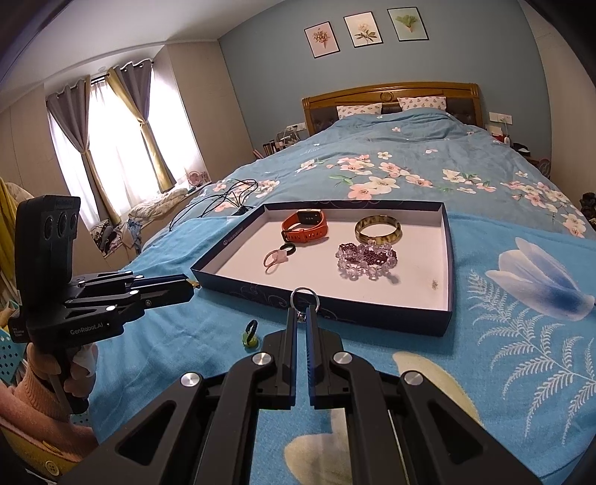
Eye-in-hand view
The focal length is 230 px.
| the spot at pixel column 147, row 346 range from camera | 22.3 cm |
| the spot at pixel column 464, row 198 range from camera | 45.1 cm |
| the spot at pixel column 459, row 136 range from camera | 105.0 cm |
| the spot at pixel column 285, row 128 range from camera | 242.2 cm |
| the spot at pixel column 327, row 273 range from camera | 25.4 cm |
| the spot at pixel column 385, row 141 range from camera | 107.9 cm |
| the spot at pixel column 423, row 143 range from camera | 100.4 cm |
